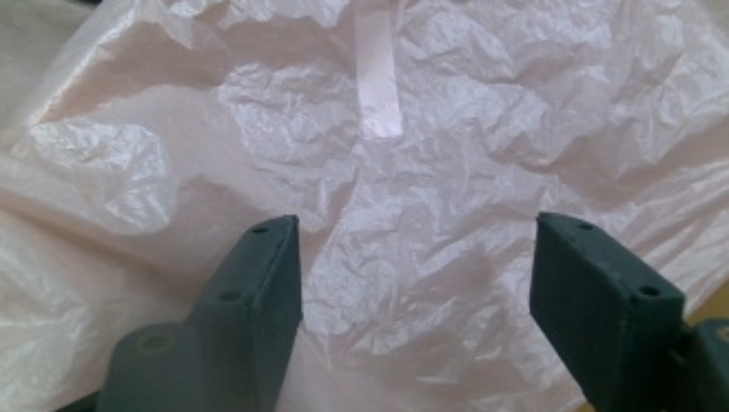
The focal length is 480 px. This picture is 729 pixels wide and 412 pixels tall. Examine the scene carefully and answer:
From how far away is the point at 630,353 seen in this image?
7.2cm

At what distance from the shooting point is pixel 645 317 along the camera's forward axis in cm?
7.0

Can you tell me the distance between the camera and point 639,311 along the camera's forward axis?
7.0 centimetres

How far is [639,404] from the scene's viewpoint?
0.074m
